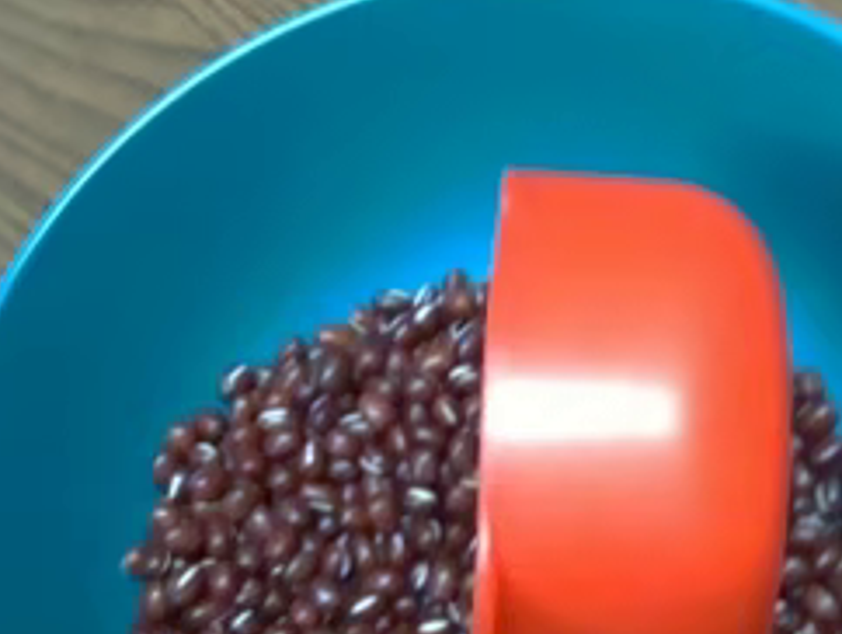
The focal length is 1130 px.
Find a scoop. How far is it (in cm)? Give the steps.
Pixel: (634, 458)
Opposite edges: (478, 551), (776, 571)
Size in the image = √((776 − 478)² + (571 − 551)²) = 299 px
Physical size ≈ 2.8 cm
Distance from the camera = focal length × physical size ÷ size in the image = 1130 × 2.8 ÷ 299 = 10.6 cm
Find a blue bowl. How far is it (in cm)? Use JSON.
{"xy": [294, 189], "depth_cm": 20.5}
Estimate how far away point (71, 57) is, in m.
0.326
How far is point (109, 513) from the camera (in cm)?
19.5
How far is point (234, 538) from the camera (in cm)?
20.1
